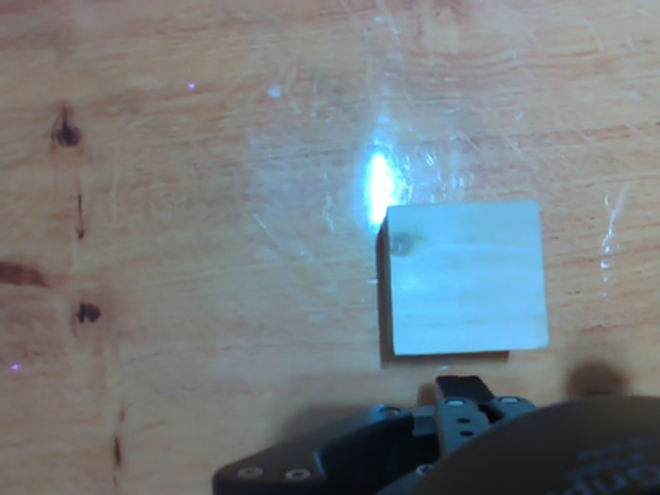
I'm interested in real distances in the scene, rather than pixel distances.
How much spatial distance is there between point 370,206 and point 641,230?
110mm

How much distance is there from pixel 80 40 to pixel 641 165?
0.774 ft

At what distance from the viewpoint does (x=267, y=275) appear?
9.91 inches

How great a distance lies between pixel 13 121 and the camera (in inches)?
10.28

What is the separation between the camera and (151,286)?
25.3 centimetres

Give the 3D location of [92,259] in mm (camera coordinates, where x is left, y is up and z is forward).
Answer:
(95, -5, 255)

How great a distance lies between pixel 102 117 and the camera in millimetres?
260

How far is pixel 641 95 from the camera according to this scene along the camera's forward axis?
25.2 cm

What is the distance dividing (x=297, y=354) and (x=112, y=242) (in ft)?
0.287

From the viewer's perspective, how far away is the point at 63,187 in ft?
0.847

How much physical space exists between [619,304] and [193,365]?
172mm

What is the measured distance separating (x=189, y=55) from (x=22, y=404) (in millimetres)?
155

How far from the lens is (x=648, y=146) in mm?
250

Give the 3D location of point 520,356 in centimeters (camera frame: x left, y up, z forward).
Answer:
(-7.6, -4.4, 24.6)

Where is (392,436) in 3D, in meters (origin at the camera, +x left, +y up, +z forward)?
(-0.014, -0.041, 0.134)

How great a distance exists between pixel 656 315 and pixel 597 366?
1.24 inches

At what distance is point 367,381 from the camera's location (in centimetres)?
24.7

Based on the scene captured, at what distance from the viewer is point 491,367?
0.806 ft
